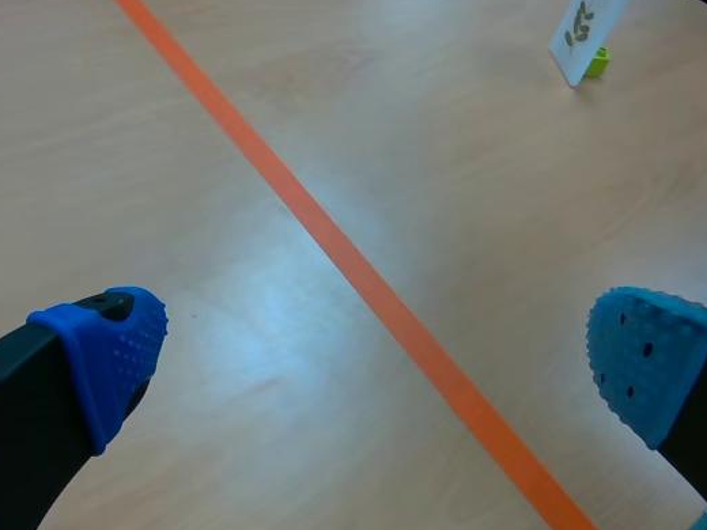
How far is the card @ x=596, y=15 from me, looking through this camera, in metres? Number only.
0.439
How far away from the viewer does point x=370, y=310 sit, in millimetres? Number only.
309
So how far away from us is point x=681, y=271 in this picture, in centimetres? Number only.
36.6
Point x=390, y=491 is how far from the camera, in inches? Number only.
10.0
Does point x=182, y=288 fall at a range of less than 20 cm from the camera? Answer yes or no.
No.
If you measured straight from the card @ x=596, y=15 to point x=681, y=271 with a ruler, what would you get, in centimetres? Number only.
21.8
